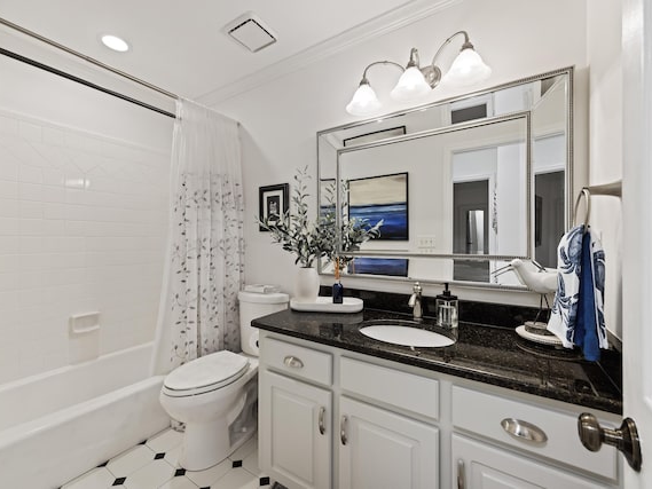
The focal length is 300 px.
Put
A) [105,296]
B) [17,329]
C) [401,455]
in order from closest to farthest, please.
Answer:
[401,455]
[17,329]
[105,296]

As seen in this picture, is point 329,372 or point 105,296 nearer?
point 329,372

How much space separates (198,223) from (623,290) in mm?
2036

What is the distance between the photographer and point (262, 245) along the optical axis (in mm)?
2238

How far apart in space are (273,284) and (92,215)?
4.60ft

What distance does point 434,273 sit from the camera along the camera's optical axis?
1567 mm

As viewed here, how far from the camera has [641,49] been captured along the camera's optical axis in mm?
432

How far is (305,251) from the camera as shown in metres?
1.73

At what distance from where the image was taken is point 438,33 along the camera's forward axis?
155 centimetres

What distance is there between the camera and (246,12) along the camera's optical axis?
1.59 metres

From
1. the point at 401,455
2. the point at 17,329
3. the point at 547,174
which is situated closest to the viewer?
the point at 401,455

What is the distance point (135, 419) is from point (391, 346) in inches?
64.5

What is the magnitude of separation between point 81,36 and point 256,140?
3.78ft

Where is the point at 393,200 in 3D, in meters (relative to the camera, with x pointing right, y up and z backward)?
(0.38, 0.24, -1.69)

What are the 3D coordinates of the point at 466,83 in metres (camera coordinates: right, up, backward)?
(0.64, 0.74, -1.39)

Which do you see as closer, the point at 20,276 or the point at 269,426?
the point at 269,426

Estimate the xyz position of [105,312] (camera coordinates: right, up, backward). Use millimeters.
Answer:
(-1646, -504, -2161)

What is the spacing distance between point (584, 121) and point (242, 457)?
2.33 meters

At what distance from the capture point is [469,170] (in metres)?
1.47

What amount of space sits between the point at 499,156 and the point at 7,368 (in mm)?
2953

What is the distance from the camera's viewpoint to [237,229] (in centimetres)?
225

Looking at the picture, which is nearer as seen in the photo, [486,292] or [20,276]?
[486,292]

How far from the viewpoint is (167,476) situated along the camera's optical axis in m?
1.52
